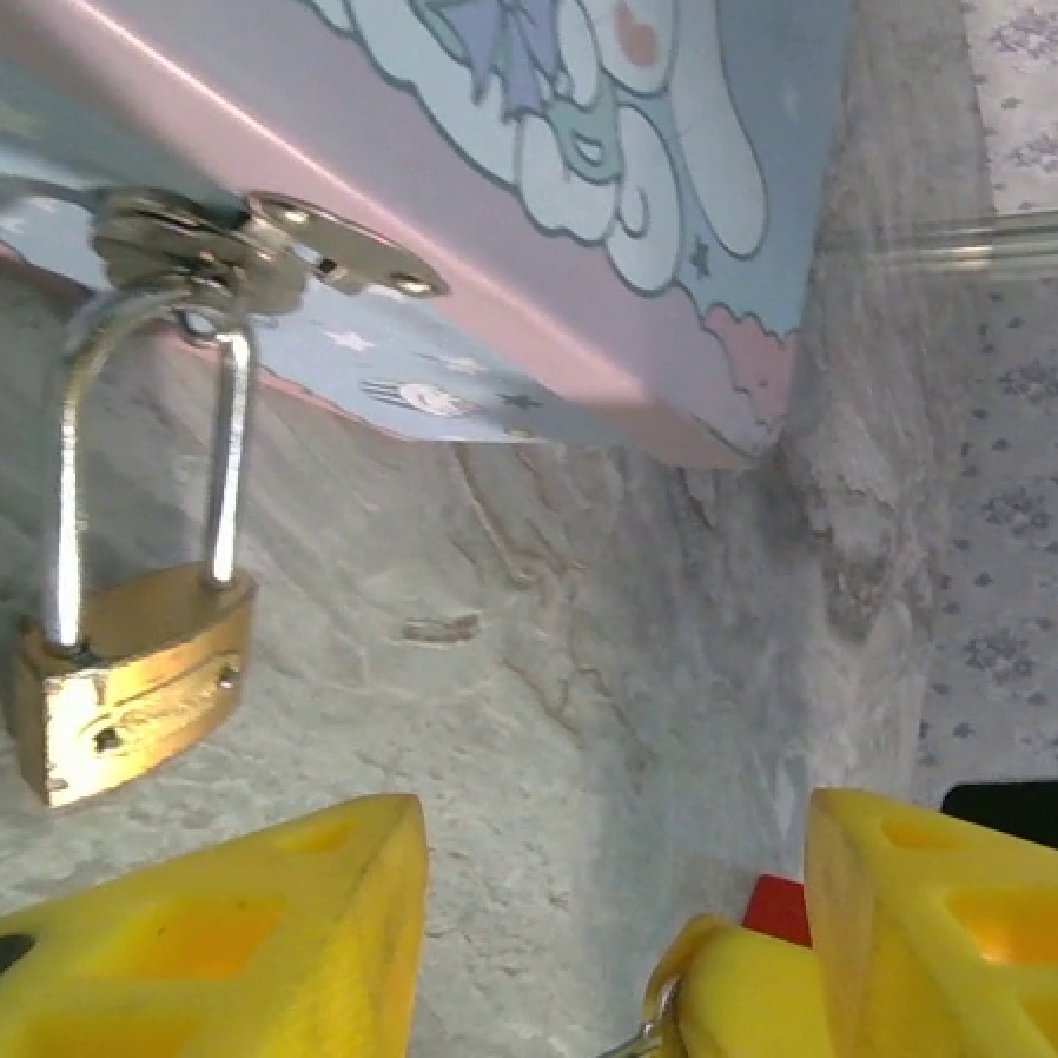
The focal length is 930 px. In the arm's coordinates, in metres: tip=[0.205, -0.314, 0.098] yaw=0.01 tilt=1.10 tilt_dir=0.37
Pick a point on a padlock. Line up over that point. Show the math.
Padlock: at (128, 670)
Spot straight below the gripper: (182, 722)
Gap right in the picture ~ -0.010 m
Gap up in the picture ~ 0.011 m
Picture right, in the arm's axes = (cos(yaw), sin(yaw)) = (cos(0.01), sin(0.01)) = (1.000, 0.010)
Picture up, in the arm's axes = (-sin(yaw), cos(yaw)) = (-0.010, 1.000)
Move = gap right * picture right + gap up * picture up = -0.010 * (1.000, 0.010) + 0.011 * (-0.010, 1.000) = (-0.010, 0.011) m
New position = tip + move = (0.205, -0.314) + (-0.010, 0.011) = (0.195, -0.303) m
Length of the move = sqrt((-0.010)**2 + 0.011**2) = 0.015 m
Lined up before the move (within 0.02 m)? 0.015 < 0.02, so yes
